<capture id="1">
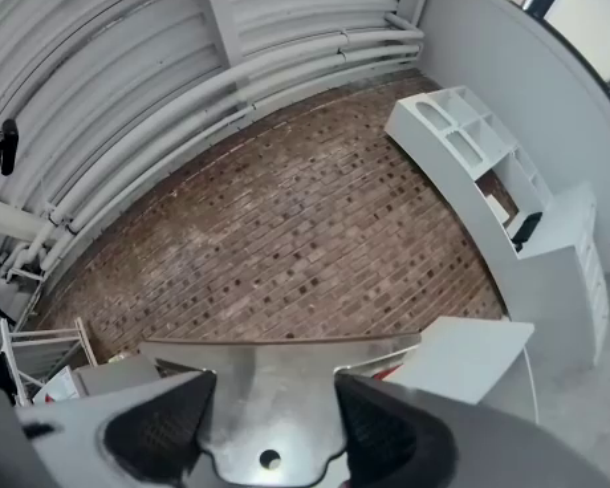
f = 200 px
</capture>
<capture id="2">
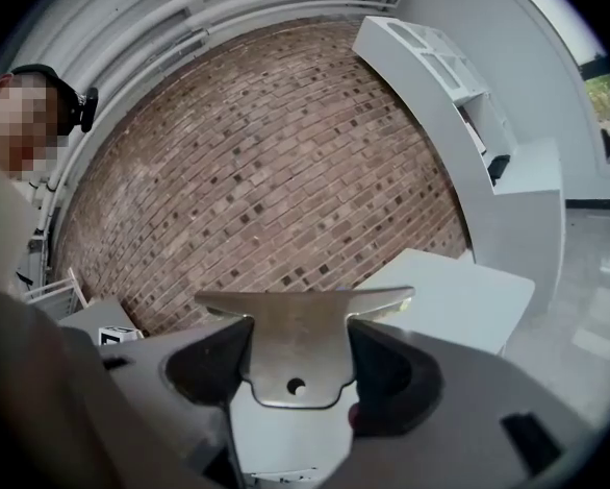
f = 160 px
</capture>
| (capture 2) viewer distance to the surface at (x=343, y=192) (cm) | 73 |
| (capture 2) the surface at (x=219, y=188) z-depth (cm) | 66 |
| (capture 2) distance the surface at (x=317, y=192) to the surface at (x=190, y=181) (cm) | 62 |
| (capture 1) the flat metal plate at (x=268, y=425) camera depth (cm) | 6 |
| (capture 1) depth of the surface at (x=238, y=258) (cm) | 111 |
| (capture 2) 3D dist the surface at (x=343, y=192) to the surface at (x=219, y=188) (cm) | 59 |
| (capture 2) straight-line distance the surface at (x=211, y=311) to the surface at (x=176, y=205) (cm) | 84 |
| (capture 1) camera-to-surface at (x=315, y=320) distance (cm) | 104 |
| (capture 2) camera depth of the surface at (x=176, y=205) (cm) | 65 |
